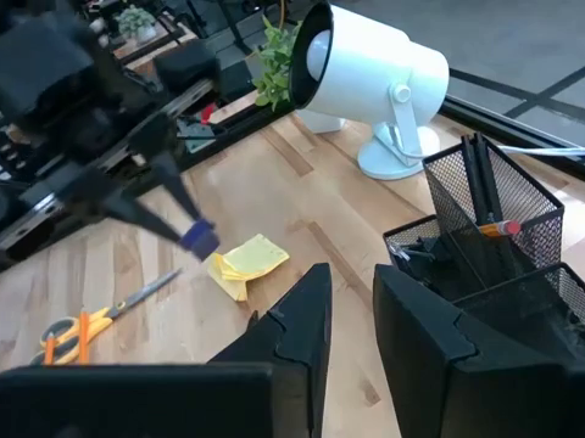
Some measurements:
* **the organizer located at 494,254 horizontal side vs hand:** Right.
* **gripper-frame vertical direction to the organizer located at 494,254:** Down.
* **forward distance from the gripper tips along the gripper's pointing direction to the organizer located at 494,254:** 14 centimetres.
